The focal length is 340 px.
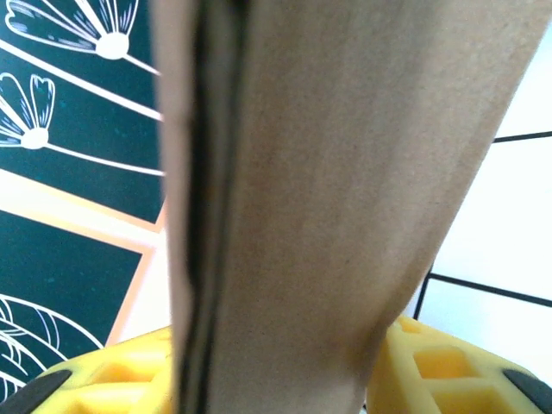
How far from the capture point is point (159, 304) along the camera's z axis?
47.3cm

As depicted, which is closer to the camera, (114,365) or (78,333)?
(114,365)

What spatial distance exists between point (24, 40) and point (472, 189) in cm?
48.2

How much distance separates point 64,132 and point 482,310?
45.7 cm

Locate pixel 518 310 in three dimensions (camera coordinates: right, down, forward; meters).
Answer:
(0.132, 0.054, 0.182)

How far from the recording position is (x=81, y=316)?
428mm

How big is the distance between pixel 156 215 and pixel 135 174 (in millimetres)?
60

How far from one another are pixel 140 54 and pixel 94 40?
0.054 meters

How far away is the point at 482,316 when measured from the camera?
0.195m

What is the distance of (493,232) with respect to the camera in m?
0.208

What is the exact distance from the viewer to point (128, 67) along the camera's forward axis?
440 mm

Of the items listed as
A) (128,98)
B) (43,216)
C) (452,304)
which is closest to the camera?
(452,304)

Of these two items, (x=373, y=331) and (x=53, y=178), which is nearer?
(x=373, y=331)

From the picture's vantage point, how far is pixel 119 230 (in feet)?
1.457

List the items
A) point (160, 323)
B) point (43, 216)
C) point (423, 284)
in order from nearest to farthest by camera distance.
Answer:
point (423, 284), point (43, 216), point (160, 323)

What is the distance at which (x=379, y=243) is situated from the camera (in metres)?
0.065

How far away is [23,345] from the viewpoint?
0.400 meters

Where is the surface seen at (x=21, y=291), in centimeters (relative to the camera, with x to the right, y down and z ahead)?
(-29.7, 9.6, 39.6)

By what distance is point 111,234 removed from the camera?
0.440 meters

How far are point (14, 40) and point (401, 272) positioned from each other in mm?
489

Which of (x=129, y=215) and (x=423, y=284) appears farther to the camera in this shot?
(x=129, y=215)

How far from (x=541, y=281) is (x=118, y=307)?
1.474 ft

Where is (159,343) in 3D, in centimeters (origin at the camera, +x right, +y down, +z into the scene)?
(-2.5, 2.9, 7.4)
